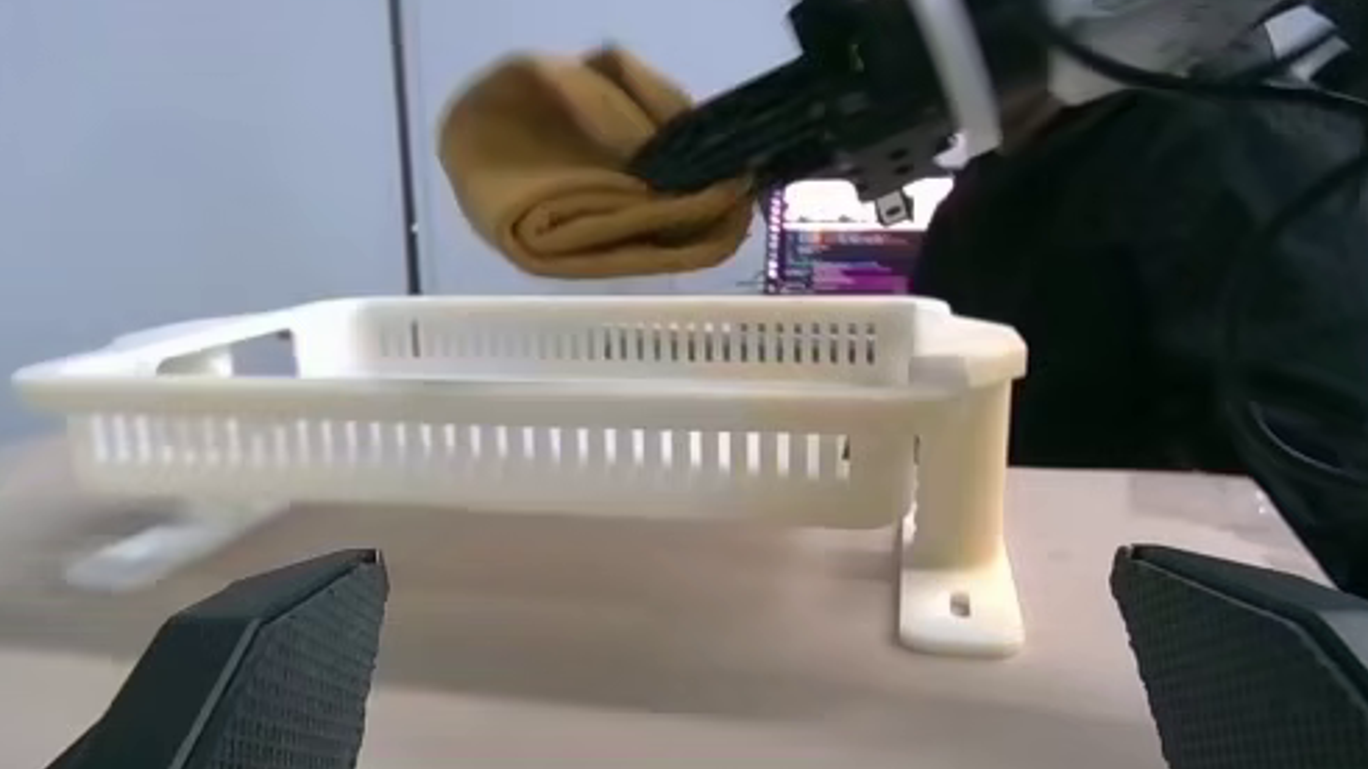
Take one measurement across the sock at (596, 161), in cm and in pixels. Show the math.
Physical span ≈ 7.2 cm
Opposite edges: (588, 53), (605, 278)
Span in the image = √((605 − 588)² + (278 − 53)²) = 226 px
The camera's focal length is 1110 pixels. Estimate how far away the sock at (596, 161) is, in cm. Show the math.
Distance = focal length × physical span ÷ span in the image = 1110 × 7.2 ÷ 226 = 35.4 cm
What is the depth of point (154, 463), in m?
0.389
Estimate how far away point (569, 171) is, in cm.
34.9
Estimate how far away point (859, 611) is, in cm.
42.0
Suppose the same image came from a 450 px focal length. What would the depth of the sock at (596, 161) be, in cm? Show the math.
Distance = focal length × physical span ÷ span in the image = 450 × 7.2 ÷ 226 = 14.3 cm
